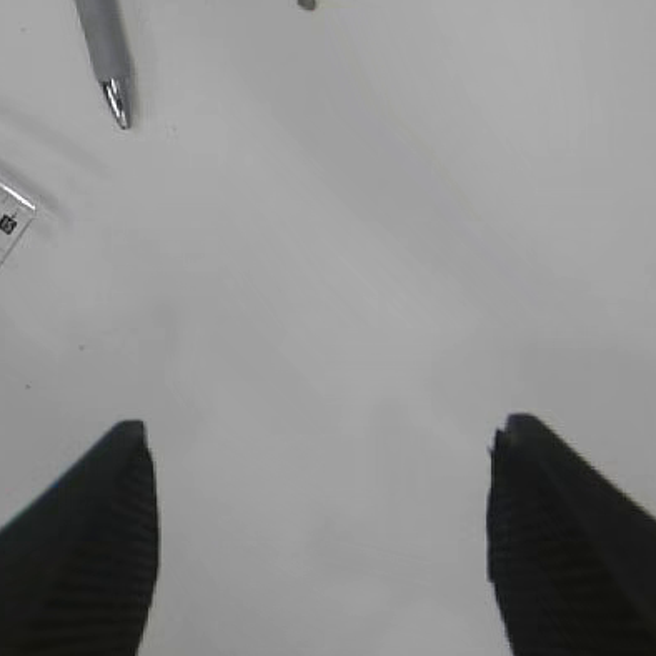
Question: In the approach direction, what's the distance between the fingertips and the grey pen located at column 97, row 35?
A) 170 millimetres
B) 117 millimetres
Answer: A)

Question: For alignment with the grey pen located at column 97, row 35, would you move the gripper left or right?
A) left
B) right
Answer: A)

